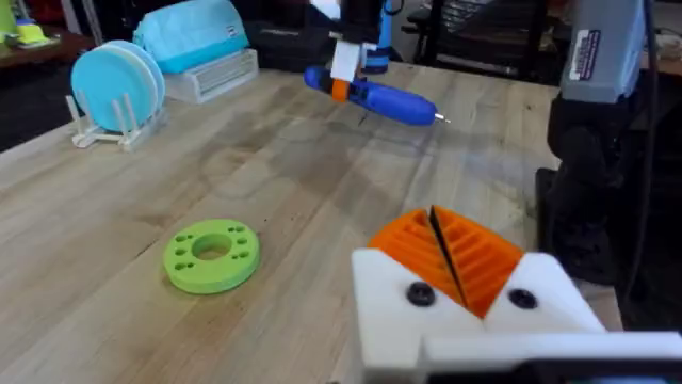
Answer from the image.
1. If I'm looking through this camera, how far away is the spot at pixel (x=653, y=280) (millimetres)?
approximately 1301 mm
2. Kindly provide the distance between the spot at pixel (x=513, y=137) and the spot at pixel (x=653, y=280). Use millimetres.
approximately 1082 mm
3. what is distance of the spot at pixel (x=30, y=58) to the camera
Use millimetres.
approximately 1247 mm
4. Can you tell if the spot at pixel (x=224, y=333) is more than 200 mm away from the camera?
yes
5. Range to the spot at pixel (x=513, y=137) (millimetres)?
approximately 642 mm
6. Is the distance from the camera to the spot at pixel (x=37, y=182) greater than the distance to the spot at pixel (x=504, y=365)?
yes
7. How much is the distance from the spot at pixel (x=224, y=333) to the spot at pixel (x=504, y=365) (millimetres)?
approximately 286 mm
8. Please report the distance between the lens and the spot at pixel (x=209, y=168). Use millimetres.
approximately 533 mm
